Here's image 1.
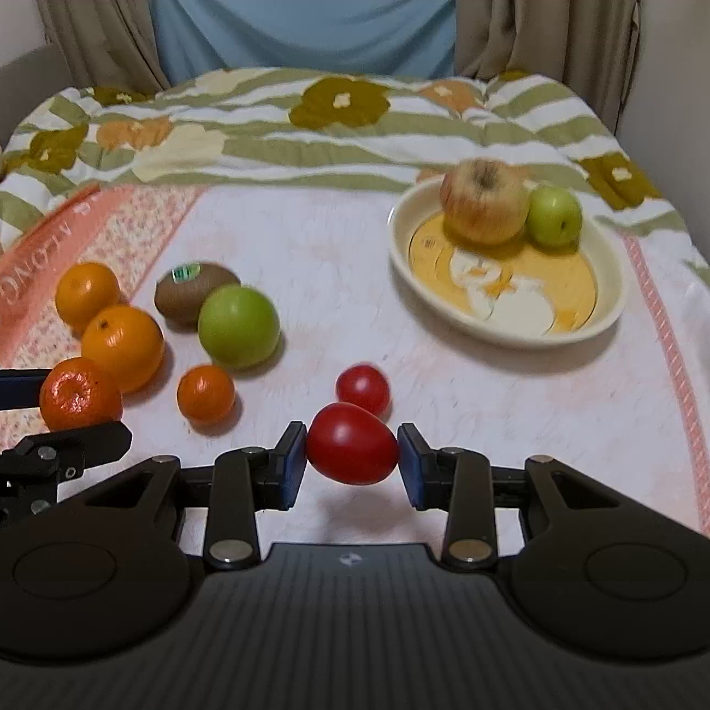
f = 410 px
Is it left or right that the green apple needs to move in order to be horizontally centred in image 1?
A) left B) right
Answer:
B
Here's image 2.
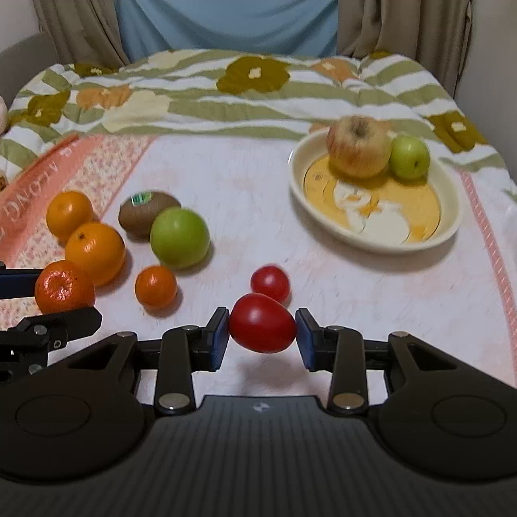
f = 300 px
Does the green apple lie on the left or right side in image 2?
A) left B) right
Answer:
A
